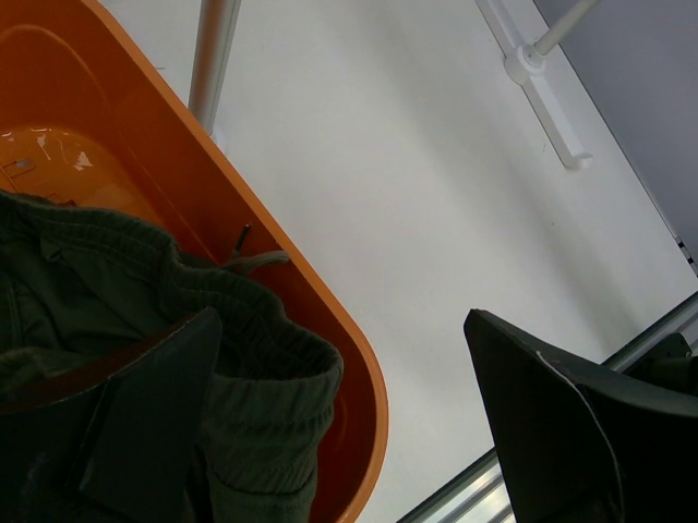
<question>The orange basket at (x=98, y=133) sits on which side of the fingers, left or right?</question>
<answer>left</answer>
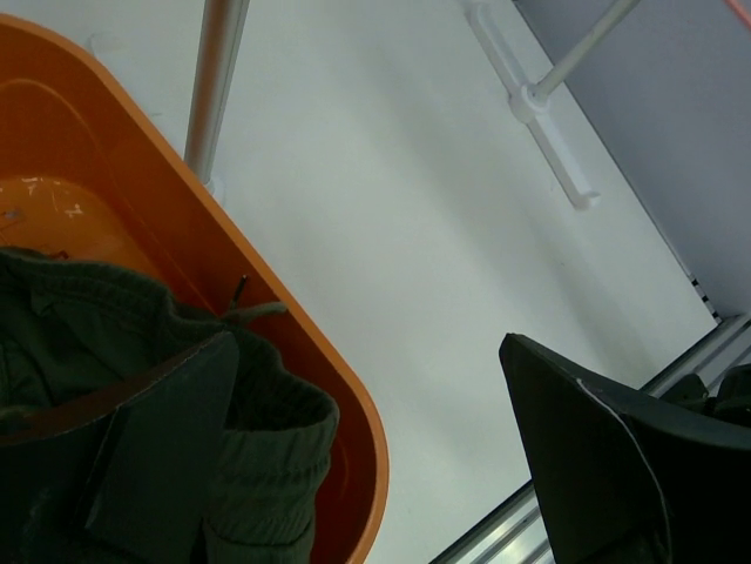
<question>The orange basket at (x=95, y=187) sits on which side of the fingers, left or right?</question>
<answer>left</answer>
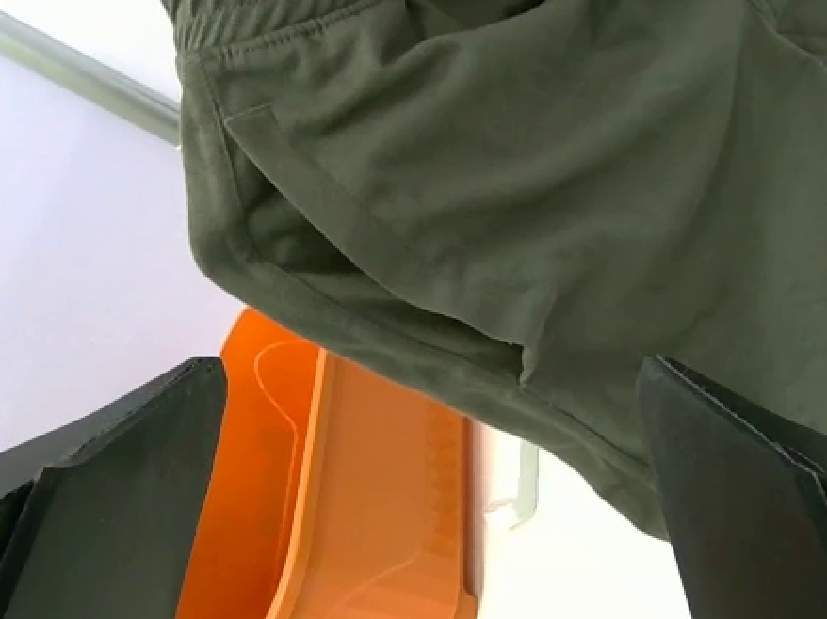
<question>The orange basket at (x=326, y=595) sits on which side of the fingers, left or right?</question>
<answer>left</answer>
